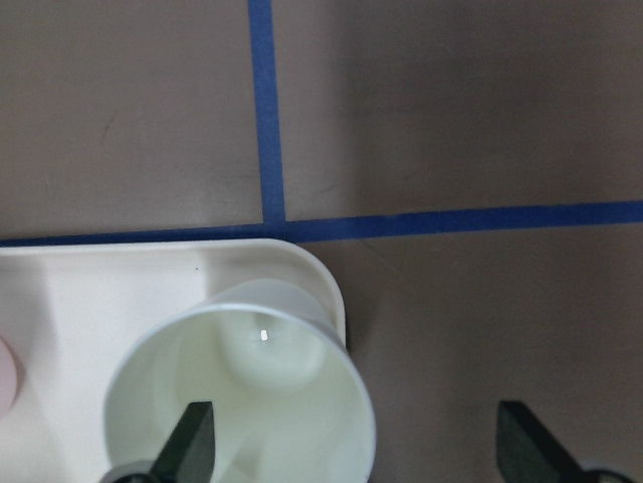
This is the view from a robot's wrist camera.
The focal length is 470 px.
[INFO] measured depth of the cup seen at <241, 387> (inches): 9
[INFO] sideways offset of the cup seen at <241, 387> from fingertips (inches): 2 to the left
